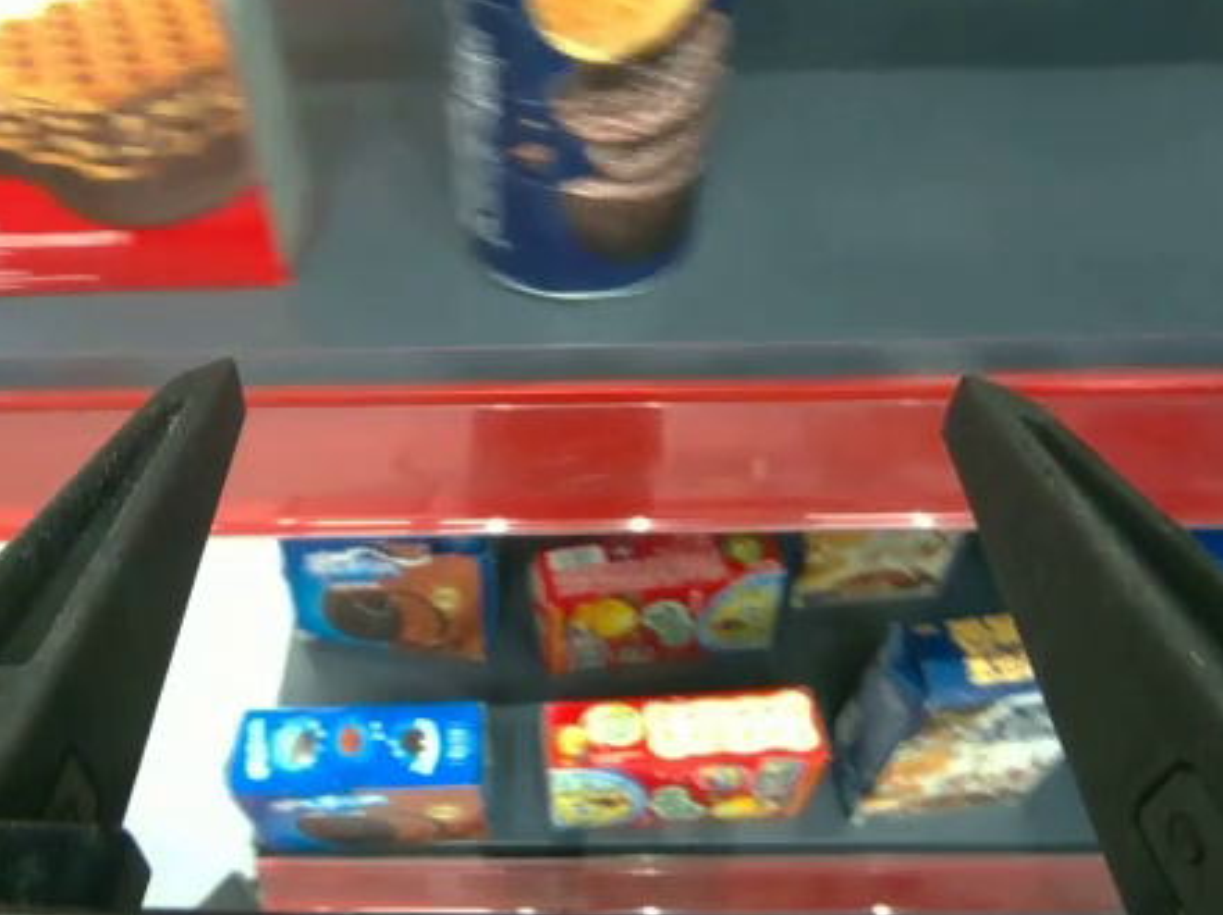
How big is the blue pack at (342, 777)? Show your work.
Actual size ≈ 13.2 cm
Edges: (228, 780), (483, 774)
Size in the image = √((483 - 228)² + (780 - 774)²) = 255 px
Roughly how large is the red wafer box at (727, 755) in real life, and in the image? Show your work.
Actual size ≈ 14.5 cm
Edges: (549, 768), (828, 749)
Size in the image = √((828 - 549)² + (768 - 749)²) = 280 px
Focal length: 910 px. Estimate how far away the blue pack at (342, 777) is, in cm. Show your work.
Distance from the camera = focal length × actual size / size in the image = 910 × 13.2 / 255 = 47.1 cm
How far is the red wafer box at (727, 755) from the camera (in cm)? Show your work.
Distance from the camera = focal length × actual size / size in the image = 910 × 14.5 / 280 = 47.1 cm
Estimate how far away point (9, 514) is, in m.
0.233
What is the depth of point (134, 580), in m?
0.095
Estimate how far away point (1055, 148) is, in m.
0.267
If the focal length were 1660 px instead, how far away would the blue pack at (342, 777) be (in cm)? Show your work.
Distance from the camera = focal length × actual size / size in the image = 1660 × 13.2 / 255 = 85.9 cm
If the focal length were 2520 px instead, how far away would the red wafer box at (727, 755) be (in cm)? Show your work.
Distance from the camera = focal length × actual size / size in the image = 2520 × 14.5 / 280 = 130.5 cm
